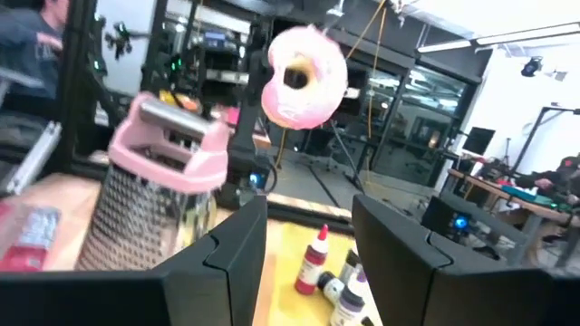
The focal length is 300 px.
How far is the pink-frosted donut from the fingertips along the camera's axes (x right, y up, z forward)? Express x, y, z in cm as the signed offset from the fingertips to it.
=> -0.1, 6.2, 14.3
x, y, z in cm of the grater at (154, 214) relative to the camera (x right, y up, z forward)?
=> -12.9, -5.2, 28.5
